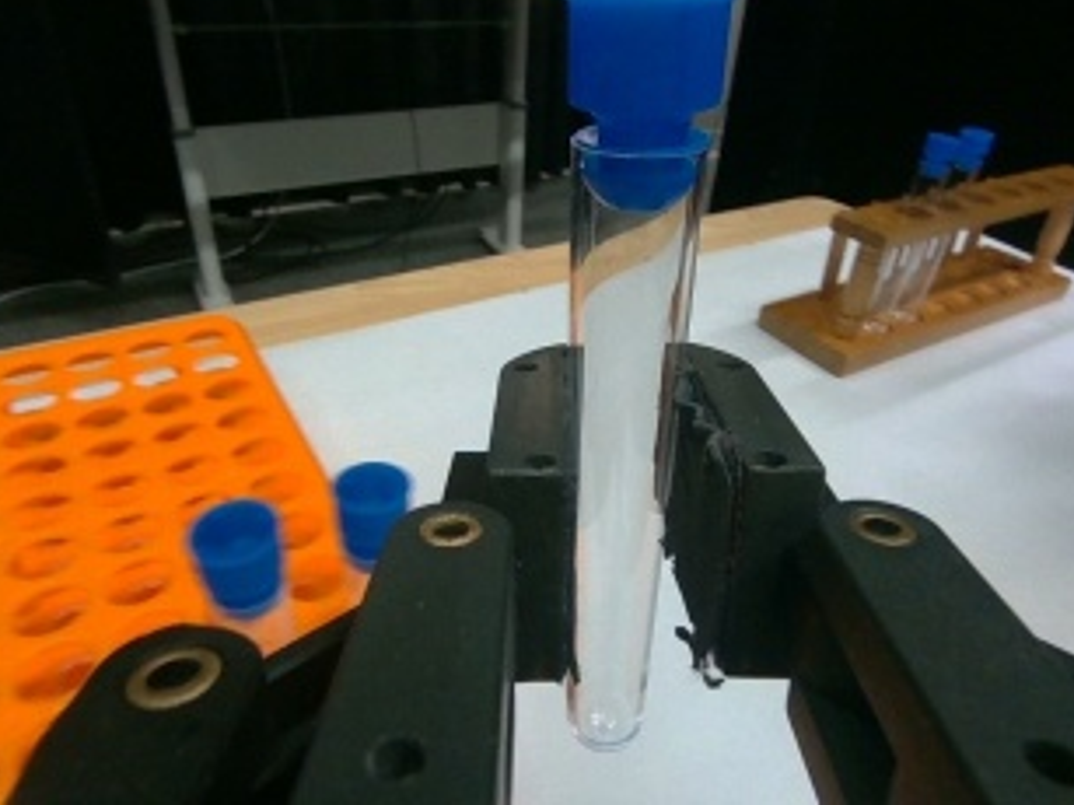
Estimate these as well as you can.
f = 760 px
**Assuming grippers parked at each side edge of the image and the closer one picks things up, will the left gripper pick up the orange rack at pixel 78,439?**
Yes.

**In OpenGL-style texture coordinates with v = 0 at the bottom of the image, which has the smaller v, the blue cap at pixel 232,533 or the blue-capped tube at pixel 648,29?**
The blue cap.

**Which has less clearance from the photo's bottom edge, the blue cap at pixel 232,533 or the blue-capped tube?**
The blue cap.

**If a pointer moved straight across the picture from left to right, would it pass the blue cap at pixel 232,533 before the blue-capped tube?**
Yes.

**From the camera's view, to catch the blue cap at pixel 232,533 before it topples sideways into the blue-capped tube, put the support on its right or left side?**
Right.

